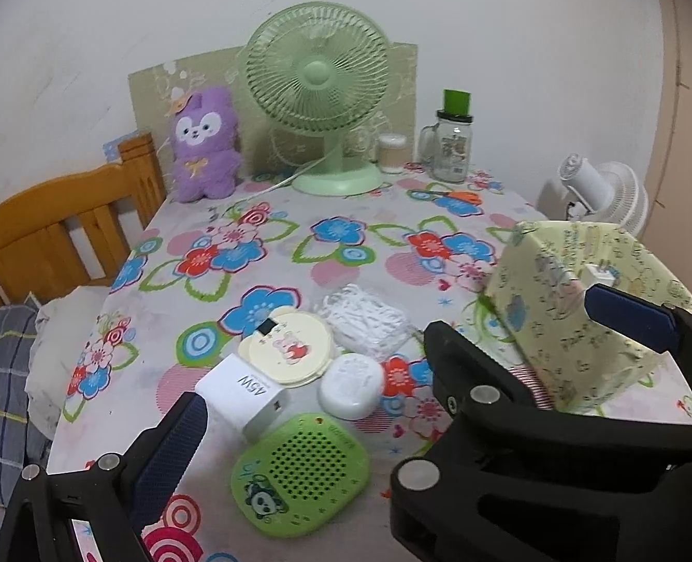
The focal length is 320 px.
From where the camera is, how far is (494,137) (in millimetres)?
696

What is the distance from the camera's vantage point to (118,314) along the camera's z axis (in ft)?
1.003

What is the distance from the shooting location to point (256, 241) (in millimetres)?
420

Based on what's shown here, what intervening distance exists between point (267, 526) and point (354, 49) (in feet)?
1.695

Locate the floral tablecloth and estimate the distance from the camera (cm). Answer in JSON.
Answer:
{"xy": [276, 255], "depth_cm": 38.9}

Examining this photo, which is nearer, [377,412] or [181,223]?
[377,412]

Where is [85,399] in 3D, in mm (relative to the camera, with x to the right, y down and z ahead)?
(-250, 108, 213)

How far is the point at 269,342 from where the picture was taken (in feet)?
0.872

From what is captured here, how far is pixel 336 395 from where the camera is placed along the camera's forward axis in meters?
0.216

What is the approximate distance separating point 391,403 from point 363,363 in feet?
0.126

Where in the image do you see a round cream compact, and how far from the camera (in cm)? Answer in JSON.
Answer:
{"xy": [286, 348], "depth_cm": 25.9}

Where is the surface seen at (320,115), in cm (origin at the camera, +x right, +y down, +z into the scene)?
(-3.5, -24.4, 42.3)

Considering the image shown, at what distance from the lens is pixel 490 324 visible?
296 mm

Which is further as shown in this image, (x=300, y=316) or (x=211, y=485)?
(x=300, y=316)

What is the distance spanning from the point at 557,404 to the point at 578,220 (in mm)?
729

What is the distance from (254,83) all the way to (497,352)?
0.469 metres

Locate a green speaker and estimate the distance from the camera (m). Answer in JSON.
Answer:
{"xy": [302, 467], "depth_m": 0.182}

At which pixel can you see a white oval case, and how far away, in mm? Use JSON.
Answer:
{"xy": [351, 385], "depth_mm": 221}

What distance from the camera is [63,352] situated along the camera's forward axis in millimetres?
326

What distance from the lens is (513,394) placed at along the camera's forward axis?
65 mm

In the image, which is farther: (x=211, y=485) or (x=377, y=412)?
(x=377, y=412)
